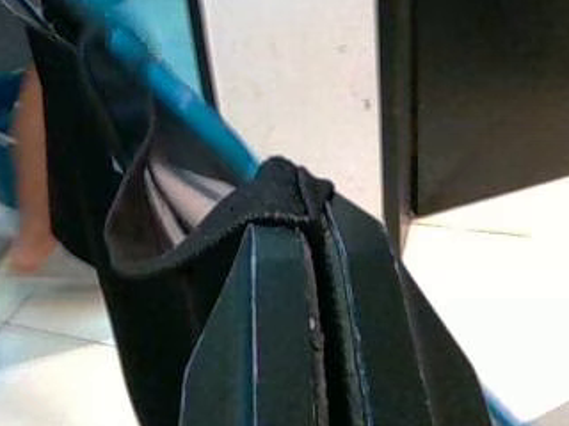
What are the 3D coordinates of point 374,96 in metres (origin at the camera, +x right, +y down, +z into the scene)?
(0.152, -0.200, 1.221)

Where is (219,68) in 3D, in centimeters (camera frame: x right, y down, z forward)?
(-11.8, -26.3, 127.9)

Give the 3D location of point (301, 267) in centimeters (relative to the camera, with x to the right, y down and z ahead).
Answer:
(0.2, 0.6, 8.4)

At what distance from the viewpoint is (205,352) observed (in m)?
0.076

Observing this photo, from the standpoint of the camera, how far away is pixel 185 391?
7.4 cm

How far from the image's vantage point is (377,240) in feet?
0.296

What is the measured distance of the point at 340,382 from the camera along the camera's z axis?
7.3 centimetres

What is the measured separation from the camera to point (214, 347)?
0.248 ft

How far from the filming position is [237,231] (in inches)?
3.98

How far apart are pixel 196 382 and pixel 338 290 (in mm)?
19

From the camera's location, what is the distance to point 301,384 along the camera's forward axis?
0.233 feet

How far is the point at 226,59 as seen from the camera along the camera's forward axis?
1265 millimetres

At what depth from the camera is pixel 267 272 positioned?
0.272 feet
